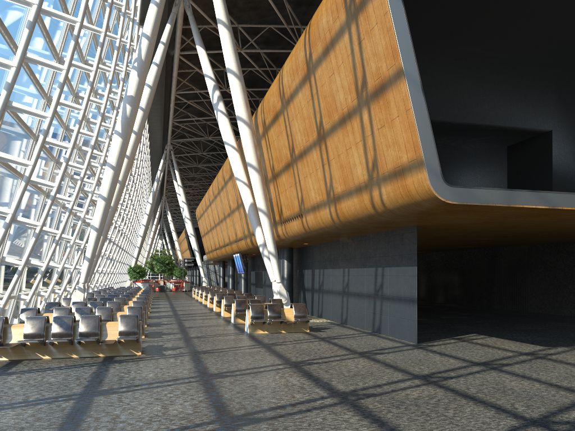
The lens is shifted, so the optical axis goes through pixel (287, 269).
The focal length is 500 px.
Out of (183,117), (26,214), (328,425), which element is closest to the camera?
(328,425)

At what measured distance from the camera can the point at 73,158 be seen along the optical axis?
1837 centimetres

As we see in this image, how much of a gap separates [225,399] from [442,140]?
14.1 m

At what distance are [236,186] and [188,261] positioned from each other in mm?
32229

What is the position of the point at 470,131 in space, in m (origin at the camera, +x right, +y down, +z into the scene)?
(6.15, -4.64, 16.61)

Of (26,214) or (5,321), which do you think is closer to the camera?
(5,321)

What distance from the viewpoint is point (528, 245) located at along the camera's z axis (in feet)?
76.9

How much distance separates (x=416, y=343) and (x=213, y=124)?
43.9 meters

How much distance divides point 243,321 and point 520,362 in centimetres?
1003

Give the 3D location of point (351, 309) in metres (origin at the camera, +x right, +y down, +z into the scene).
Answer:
(2.18, 1.38, 16.96)

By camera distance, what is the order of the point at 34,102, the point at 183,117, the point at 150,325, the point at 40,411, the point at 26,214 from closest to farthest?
the point at 40,411 < the point at 34,102 < the point at 26,214 < the point at 150,325 < the point at 183,117

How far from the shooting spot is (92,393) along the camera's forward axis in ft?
24.3

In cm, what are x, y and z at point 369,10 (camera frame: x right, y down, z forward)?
(152, -478, 913)

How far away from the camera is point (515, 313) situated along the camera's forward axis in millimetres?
22596

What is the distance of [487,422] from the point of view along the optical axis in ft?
19.5

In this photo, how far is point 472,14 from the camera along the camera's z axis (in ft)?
41.2

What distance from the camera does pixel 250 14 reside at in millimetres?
29604

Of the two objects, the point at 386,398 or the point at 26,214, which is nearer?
the point at 386,398

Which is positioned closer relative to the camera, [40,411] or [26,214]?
[40,411]

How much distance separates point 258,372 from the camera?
8979 mm

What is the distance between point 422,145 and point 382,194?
1.88 m

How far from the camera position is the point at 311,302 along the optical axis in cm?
2127

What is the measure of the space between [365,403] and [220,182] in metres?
24.3
